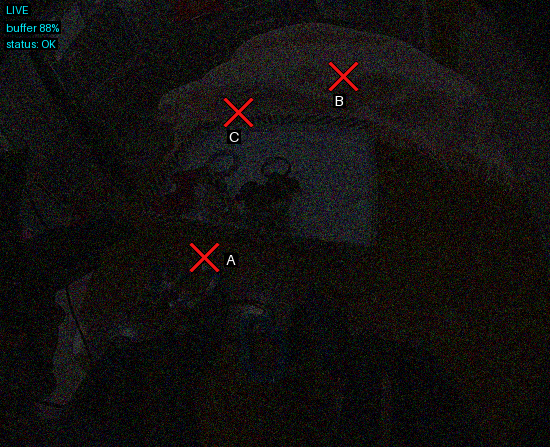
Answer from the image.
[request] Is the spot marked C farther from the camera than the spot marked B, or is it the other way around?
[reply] The spot marked C
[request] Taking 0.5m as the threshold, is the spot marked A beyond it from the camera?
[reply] No
